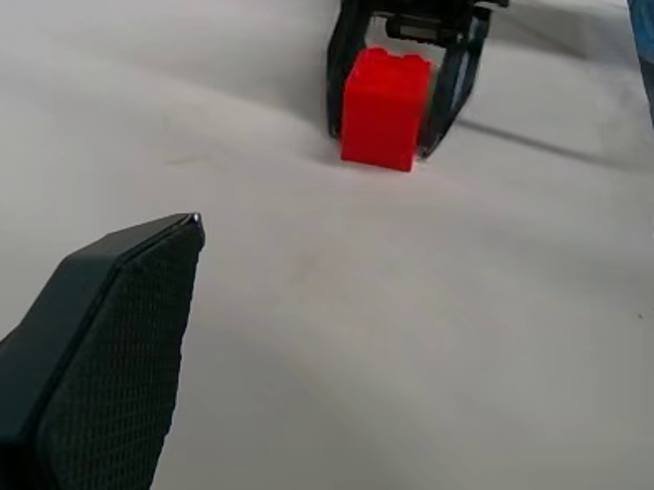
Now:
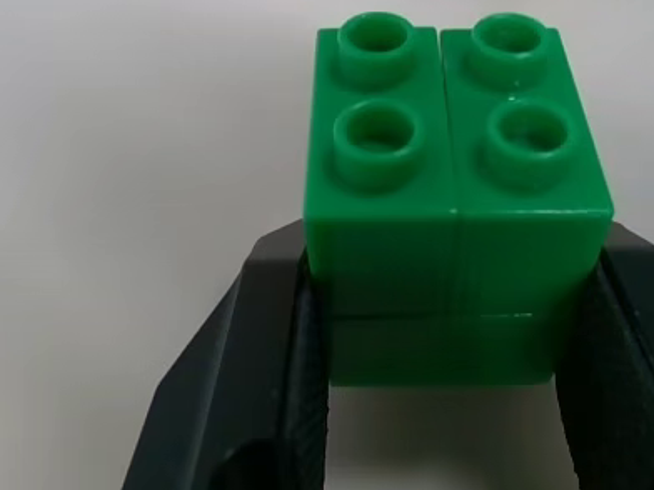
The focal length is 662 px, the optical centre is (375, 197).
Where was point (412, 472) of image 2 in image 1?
out of view
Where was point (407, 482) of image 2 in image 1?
out of view
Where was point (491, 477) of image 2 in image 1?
out of view
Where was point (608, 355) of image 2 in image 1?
on the gripper
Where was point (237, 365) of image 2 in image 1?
on the gripper
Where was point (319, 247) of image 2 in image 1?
on the gripper
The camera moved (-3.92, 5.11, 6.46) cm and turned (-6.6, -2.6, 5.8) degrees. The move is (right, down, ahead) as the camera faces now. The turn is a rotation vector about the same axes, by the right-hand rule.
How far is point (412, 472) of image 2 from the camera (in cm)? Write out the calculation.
In image 1: out of view, so can't triangulate
Depth ≈ 8.2 cm
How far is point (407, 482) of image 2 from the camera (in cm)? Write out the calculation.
In image 1: out of view, so can't triangulate
Depth ≈ 8.1 cm
